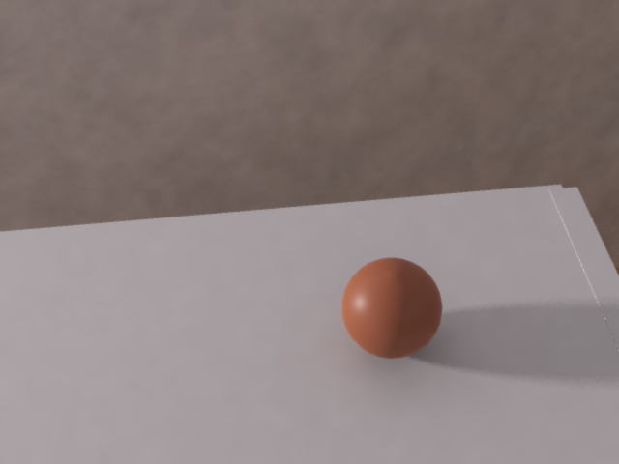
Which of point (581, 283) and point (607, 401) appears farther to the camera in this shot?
point (581, 283)

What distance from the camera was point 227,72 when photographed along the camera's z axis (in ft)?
2.811

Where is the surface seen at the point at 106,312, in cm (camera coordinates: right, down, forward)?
(-9.3, 3.7, 40.1)

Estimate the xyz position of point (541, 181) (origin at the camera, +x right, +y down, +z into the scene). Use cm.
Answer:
(30.5, -6.7, 115.2)

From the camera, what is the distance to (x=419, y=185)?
3.517 ft

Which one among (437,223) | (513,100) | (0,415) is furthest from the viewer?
(513,100)

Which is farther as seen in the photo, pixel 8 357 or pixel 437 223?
pixel 437 223

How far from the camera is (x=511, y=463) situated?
345mm

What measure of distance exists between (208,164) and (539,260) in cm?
56.2

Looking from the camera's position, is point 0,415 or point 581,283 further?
point 581,283

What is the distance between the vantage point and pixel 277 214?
1.455 ft

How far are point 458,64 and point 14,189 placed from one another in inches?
19.15

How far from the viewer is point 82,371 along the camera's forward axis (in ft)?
1.240

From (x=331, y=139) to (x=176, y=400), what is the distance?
630 mm

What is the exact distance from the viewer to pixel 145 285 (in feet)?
1.350

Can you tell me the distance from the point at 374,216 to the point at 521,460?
147 millimetres

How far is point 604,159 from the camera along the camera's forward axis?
3.836 ft

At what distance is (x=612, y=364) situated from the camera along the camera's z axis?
377 mm

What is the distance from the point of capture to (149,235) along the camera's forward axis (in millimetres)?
434

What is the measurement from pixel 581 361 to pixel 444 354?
0.059 metres

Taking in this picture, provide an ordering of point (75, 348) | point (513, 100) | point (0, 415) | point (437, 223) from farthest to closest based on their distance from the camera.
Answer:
1. point (513, 100)
2. point (437, 223)
3. point (75, 348)
4. point (0, 415)

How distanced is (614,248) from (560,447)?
3.442 feet

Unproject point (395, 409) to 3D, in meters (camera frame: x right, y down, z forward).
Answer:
(0.036, 0.074, 0.363)
